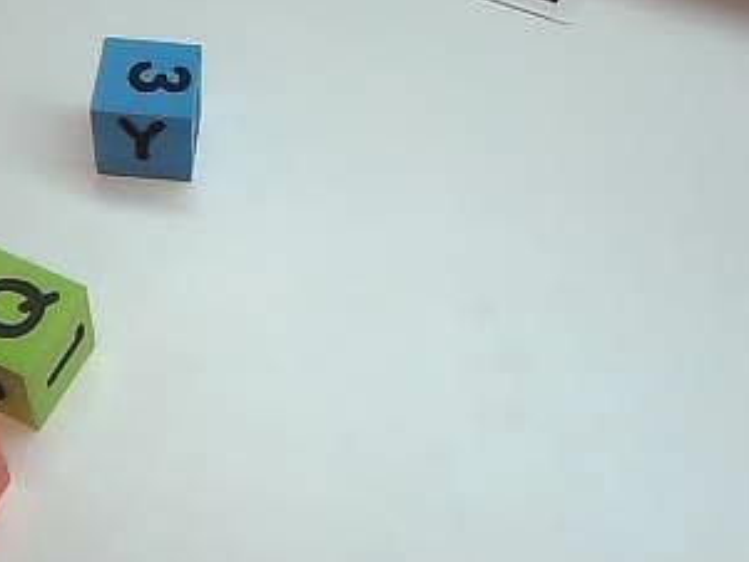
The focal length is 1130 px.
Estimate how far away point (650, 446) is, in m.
0.511
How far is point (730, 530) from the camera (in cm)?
48.8
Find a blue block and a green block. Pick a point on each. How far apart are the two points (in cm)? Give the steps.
Blue block: pixel (150, 83), depth ~ 56.2 cm
Green block: pixel (11, 339), depth ~ 47.2 cm
Offset across the image ~ 12.9 cm
Depth offset = 56.2 - 47.2 = 9.0 cm
Total distance = sqrt(offset across the image**2 + depth offset**2) = sqrt(12.9**2 + 9.0**2) = 15.7 cm
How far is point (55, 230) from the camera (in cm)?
56.7
